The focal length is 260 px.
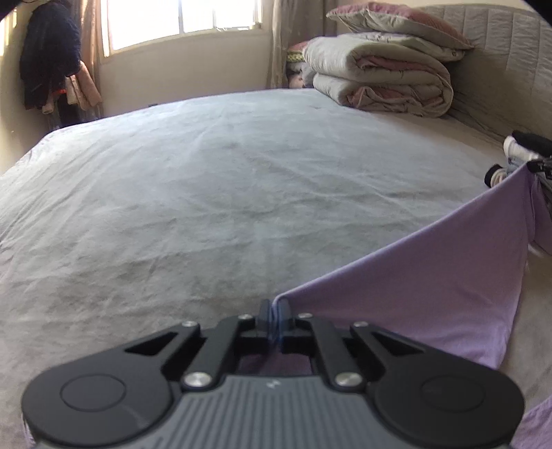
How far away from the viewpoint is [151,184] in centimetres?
35.3

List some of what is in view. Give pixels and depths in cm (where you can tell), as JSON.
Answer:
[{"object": "bed", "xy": [207, 190], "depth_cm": 33.0}, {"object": "purple cloth", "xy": [431, 276]}]

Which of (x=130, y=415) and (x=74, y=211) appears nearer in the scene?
(x=130, y=415)

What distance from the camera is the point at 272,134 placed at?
516mm

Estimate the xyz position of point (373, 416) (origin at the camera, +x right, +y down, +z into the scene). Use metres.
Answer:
(0.023, 0.039, 0.046)

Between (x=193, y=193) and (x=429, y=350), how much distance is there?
0.316m

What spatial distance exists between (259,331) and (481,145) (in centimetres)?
86.0

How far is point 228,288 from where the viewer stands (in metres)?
0.203

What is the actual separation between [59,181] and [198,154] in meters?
0.344

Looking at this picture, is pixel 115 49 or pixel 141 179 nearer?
pixel 141 179

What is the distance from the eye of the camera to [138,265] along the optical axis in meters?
0.222

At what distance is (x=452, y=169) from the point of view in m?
0.397

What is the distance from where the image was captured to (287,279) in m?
0.209

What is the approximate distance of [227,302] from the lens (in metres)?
0.192

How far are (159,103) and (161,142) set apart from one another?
5.820 ft

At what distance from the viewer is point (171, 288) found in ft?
0.662

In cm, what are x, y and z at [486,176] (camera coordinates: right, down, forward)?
(40.6, -12.7, 35.2)
